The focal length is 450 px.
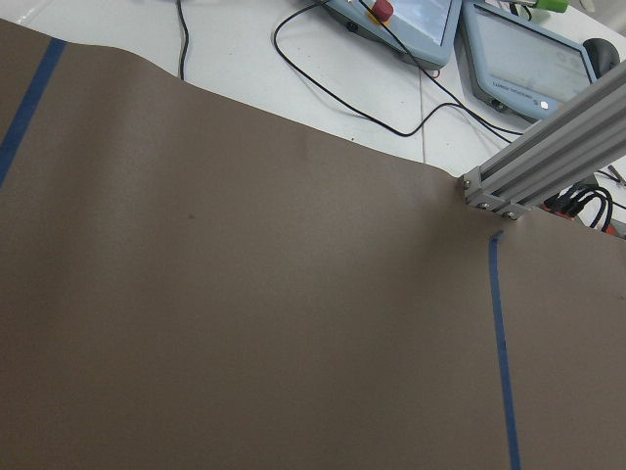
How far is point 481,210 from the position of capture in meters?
0.44

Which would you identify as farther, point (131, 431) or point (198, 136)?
point (198, 136)

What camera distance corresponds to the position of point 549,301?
17.08 inches

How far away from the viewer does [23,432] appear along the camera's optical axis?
0.23 meters

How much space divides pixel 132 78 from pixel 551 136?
0.33 m

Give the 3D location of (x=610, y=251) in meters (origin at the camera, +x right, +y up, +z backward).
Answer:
(0.333, -0.015, -0.508)

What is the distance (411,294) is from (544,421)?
15.2cm

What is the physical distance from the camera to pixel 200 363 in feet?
0.92

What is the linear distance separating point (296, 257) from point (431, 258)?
127 millimetres

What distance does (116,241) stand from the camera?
0.29 meters

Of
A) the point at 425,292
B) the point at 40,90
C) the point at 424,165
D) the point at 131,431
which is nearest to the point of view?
the point at 131,431

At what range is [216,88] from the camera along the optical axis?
50.7 centimetres

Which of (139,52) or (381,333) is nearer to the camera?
(381,333)

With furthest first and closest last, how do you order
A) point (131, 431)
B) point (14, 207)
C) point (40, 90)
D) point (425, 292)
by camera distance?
point (425, 292) > point (40, 90) > point (14, 207) > point (131, 431)

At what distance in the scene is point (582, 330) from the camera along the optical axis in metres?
0.44

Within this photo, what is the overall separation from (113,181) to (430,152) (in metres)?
0.43

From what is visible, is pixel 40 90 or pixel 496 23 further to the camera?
pixel 496 23

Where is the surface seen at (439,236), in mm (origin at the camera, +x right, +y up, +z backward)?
(113, 1, -408)

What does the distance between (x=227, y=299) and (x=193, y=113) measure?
0.15 m

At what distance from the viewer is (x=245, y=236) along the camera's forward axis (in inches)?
12.94

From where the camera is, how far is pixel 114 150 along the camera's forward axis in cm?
31.4

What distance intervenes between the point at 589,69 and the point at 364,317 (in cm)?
78.5

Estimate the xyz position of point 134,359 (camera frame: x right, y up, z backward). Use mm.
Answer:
(-105, -72, -267)
